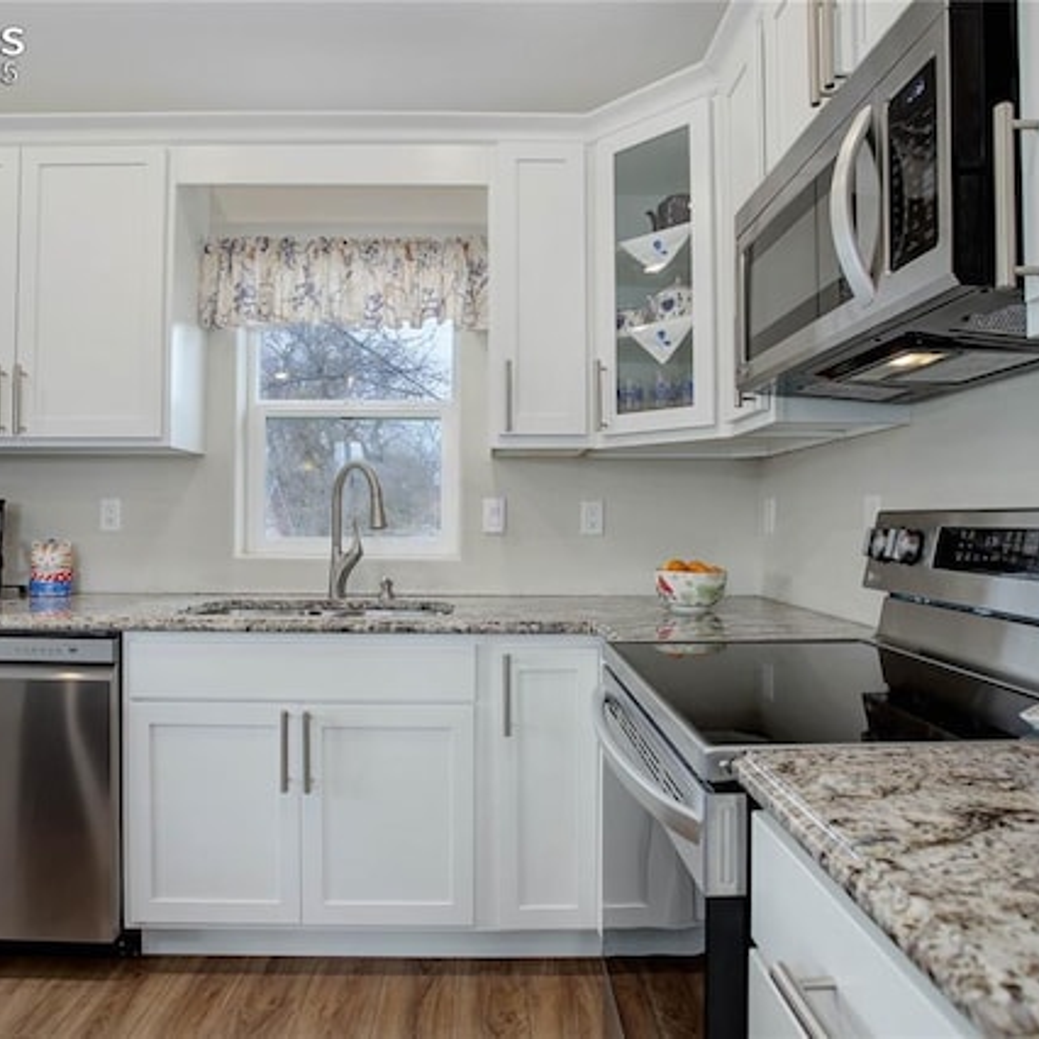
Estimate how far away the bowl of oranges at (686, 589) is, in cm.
200.0
